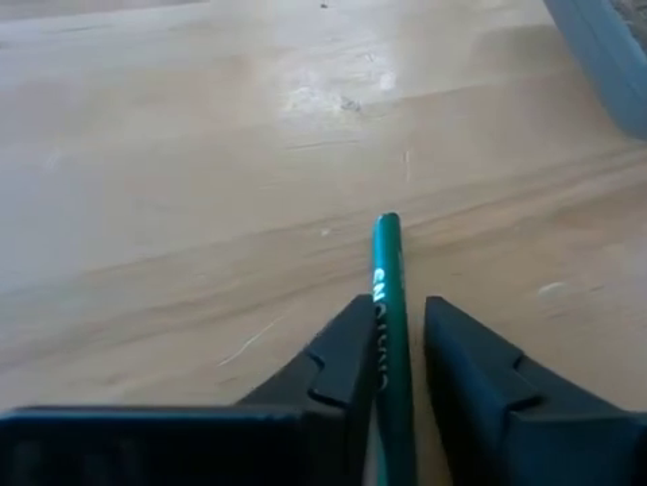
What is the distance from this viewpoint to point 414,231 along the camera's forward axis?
108 mm

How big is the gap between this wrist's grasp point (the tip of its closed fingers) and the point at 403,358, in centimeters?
2.3

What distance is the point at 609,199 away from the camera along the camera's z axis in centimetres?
11.0

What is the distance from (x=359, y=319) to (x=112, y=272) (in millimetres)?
60

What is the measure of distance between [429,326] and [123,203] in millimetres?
82

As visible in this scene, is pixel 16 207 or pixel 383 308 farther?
pixel 16 207

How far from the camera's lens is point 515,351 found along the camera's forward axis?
7.4 cm

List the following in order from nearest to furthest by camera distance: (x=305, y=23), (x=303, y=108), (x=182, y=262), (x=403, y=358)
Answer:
(x=403, y=358) → (x=182, y=262) → (x=303, y=108) → (x=305, y=23)

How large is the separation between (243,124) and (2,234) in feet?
0.21

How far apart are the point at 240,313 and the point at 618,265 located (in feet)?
0.30

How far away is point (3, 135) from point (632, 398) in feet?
0.56

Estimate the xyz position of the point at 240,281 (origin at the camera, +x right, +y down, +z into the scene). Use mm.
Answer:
(-19, 9, 103)

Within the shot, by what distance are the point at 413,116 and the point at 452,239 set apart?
0.04 m

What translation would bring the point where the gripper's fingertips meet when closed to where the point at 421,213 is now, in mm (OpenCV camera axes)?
(5, -27, 2)

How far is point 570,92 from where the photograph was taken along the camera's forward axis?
0.429 feet

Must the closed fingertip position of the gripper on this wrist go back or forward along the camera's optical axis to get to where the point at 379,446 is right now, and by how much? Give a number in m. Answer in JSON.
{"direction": "back", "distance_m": 0.028}

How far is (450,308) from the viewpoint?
9.0cm

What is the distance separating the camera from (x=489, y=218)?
0.11 meters

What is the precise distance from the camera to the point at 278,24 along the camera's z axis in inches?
5.97

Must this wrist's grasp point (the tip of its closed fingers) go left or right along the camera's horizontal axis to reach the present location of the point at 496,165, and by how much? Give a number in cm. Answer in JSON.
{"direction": "right", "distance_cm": 2.7}

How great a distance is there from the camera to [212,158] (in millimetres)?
122

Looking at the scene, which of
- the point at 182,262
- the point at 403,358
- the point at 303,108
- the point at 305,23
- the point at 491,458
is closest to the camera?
the point at 491,458

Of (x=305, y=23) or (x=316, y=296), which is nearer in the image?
(x=316, y=296)

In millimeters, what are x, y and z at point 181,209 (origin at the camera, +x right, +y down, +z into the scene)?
(-36, -8, 114)

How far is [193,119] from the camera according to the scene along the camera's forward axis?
0.427 ft

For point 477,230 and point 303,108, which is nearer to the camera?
point 477,230

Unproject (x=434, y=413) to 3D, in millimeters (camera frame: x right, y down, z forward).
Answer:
(23, 35, 88)
